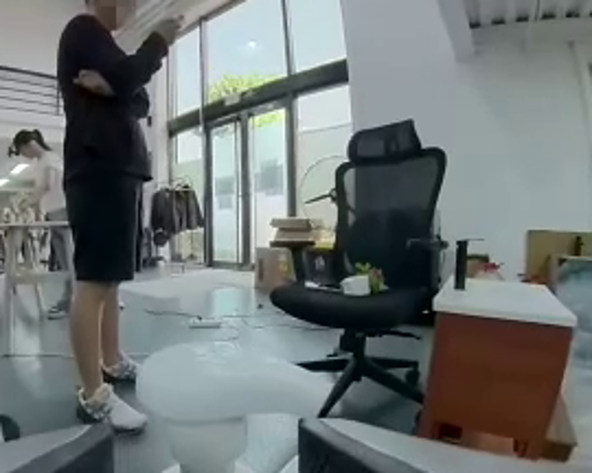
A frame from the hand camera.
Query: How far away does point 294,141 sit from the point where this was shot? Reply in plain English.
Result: Point 294,141 appears at a camera distance of 4.32 m.
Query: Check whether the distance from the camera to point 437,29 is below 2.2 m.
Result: no
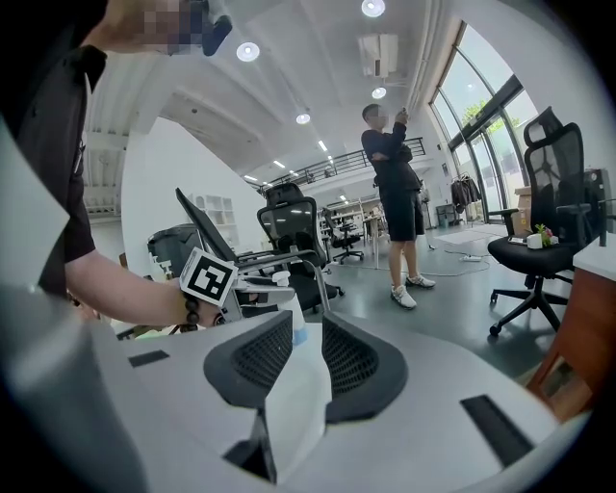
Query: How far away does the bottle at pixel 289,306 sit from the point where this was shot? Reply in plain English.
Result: The bottle at pixel 289,306 appears at a camera distance of 0.26 m.
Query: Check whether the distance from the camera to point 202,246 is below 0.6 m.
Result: no
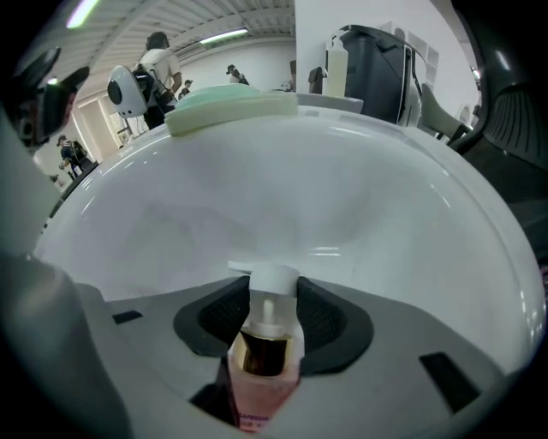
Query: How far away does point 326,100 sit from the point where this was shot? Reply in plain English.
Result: Point 326,100 appears at a camera distance of 0.33 m.
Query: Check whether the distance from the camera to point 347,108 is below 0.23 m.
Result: no
